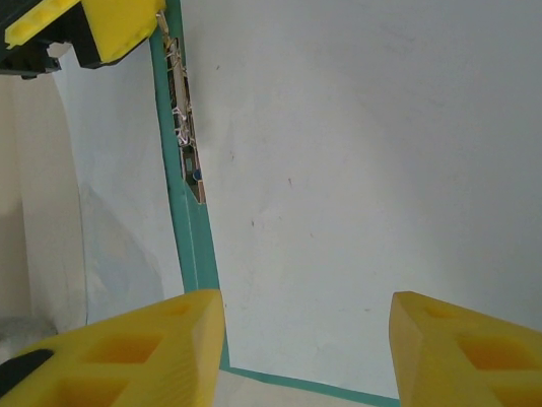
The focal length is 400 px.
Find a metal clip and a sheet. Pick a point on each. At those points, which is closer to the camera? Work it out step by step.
Metal clip: pixel (178, 80), depth ≈ 26.0 cm
Sheet: pixel (412, 121), depth ≈ 16.1 cm
Depths: 16.1 < 26.0
Closer: sheet
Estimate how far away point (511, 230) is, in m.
0.14
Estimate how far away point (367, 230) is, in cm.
17.7
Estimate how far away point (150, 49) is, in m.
0.31
